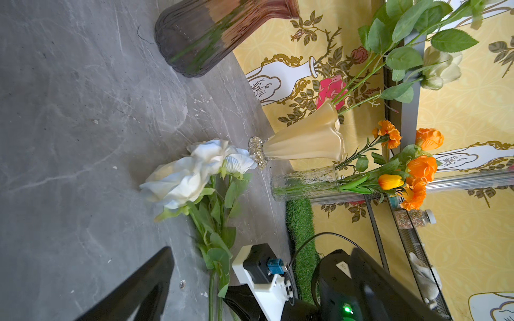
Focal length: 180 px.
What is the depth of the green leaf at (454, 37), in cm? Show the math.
True size ≈ 3.3 cm
Opposite edges: (454, 29), (454, 52)
Size in the image = 52 - 29 = 23 px
Depth = focal length * true size / size in the image = 180 * 3.3 / 23 = 25.8 cm
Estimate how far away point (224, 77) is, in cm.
45.8
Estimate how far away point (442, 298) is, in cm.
53.2
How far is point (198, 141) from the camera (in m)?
0.327
